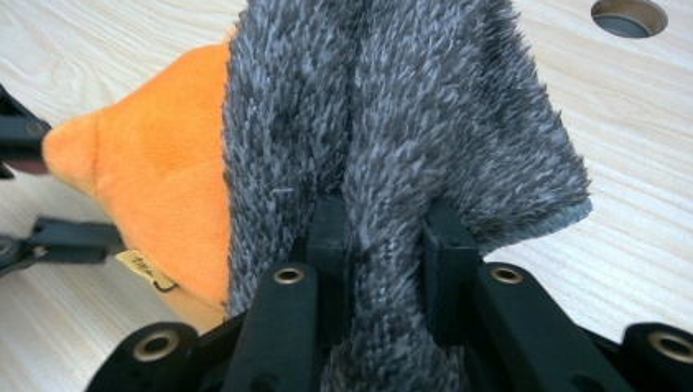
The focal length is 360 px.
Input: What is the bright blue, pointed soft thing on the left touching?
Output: The pointed soft thing on the left is orange, not blue, and it is touching the grey furry cloth.
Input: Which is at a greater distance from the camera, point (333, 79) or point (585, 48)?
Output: The more distant is point (585, 48).
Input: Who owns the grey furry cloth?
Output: I can't tell from the photo who owns it.
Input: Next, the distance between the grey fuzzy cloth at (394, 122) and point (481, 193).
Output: The distance is about 3.8 cm.
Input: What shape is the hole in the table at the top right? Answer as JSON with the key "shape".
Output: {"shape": "round"}
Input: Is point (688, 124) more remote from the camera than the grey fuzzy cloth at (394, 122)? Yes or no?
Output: Yes.
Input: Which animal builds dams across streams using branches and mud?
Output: Beavers build dams across streams using branches and mud.
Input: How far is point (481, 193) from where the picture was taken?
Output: The camera is 10.5 cm from point (481, 193).
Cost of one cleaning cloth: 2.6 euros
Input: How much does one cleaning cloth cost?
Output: 2.6 euros
